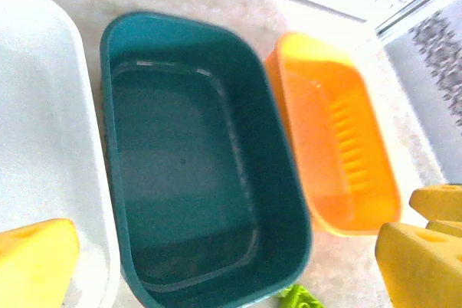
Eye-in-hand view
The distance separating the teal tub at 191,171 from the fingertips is 205 mm.
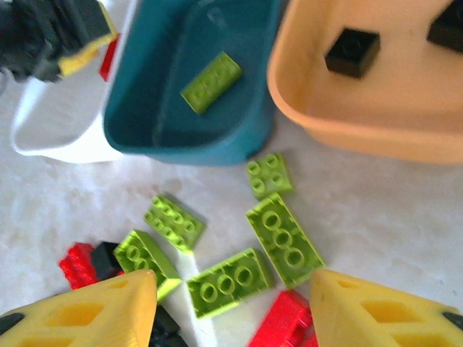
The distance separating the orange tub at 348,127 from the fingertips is 121 mm.
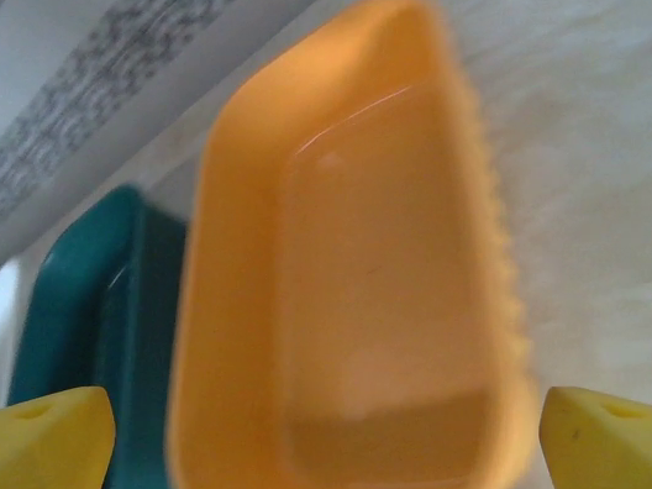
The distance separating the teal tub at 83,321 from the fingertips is 370 mm.
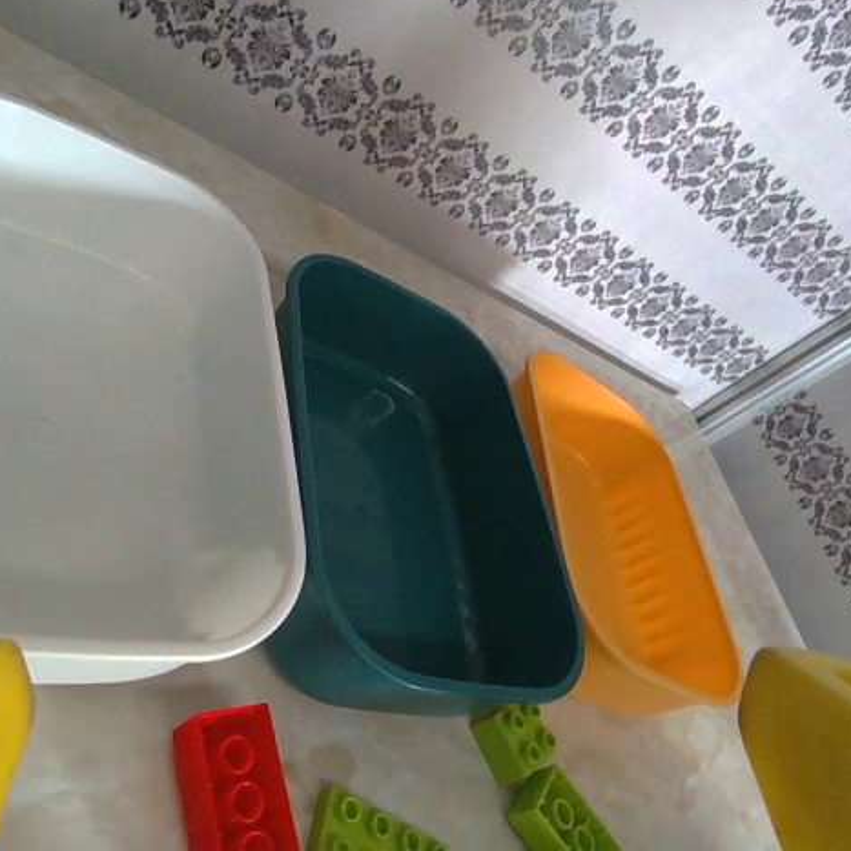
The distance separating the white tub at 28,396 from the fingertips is 265 mm.
